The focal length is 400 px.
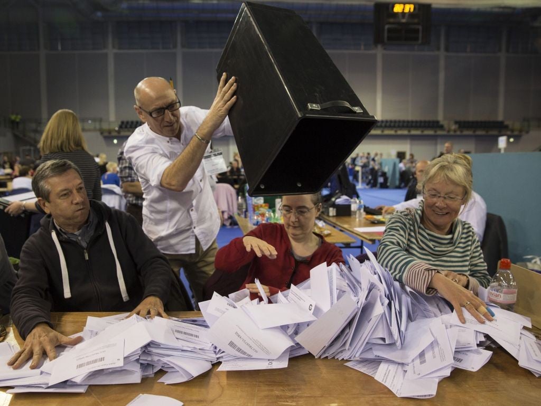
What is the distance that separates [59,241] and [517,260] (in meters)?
3.62

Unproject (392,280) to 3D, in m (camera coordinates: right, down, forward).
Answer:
(0.35, 0.22, 1.14)

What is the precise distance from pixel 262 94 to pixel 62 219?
1.03m

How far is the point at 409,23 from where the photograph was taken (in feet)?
24.8

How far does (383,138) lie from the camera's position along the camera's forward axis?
1730cm

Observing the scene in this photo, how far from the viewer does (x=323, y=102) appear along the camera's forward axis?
3.09ft

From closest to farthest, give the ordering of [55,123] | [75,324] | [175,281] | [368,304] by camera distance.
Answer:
1. [368,304]
2. [75,324]
3. [175,281]
4. [55,123]

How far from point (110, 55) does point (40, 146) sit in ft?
50.0

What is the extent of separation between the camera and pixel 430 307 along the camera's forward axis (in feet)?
3.85

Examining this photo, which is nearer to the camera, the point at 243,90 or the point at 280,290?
the point at 243,90

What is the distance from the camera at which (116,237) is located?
5.42ft

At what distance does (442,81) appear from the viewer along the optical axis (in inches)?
672

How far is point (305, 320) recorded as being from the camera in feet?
3.33

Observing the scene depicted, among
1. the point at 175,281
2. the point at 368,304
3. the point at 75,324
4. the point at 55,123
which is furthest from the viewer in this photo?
the point at 55,123

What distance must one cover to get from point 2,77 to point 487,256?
18722 millimetres

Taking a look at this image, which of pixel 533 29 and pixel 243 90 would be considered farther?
pixel 533 29

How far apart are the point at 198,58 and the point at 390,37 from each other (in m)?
10.5

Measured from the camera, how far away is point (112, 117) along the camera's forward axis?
16.3 meters

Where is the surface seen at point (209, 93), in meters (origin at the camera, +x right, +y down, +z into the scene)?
(-2.53, -4.54, 16.56)

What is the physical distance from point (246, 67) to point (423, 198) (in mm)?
955

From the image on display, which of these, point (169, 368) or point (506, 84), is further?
point (506, 84)

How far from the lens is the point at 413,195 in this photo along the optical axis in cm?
486

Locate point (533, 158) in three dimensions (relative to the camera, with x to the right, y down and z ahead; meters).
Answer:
(2.22, -0.38, 3.38)
